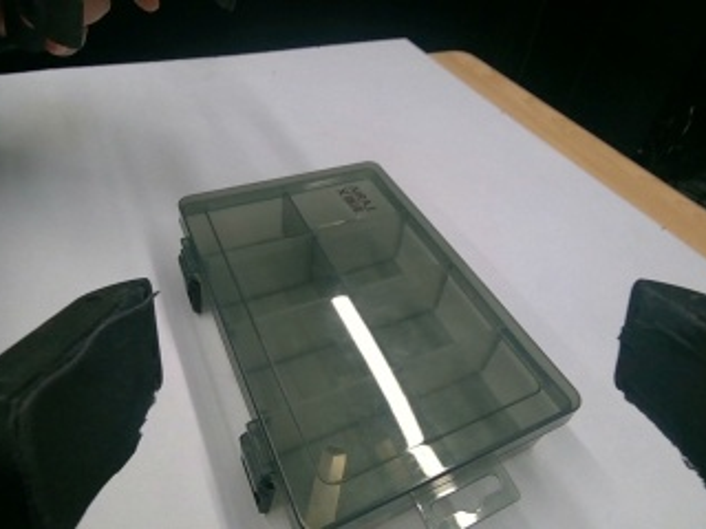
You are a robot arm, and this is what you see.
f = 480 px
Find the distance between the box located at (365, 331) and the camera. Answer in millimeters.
263
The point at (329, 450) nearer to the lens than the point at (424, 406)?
yes
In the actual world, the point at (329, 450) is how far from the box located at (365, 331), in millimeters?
87
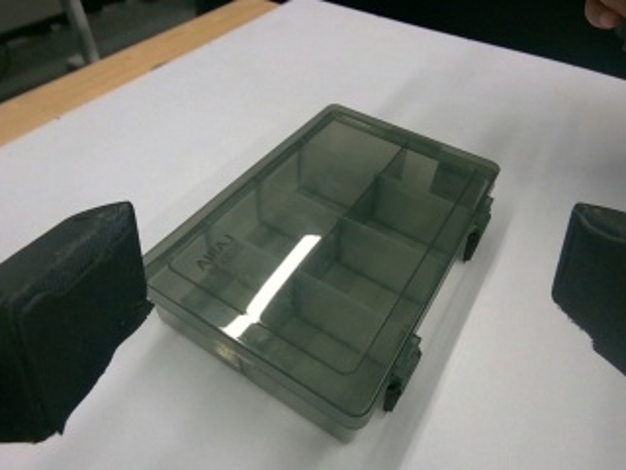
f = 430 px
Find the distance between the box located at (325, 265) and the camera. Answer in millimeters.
259
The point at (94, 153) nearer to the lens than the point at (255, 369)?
no
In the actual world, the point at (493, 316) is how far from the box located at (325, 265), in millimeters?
106
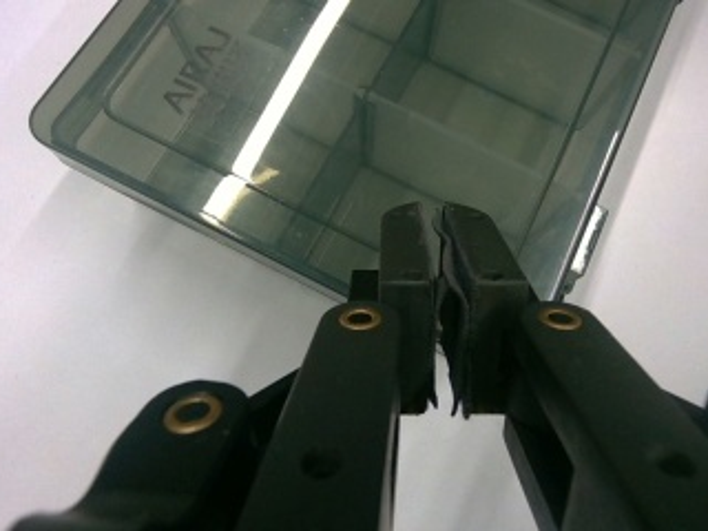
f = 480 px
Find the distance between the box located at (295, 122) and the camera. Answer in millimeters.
127
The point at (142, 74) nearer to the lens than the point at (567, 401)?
no
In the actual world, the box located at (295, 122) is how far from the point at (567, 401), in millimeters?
97
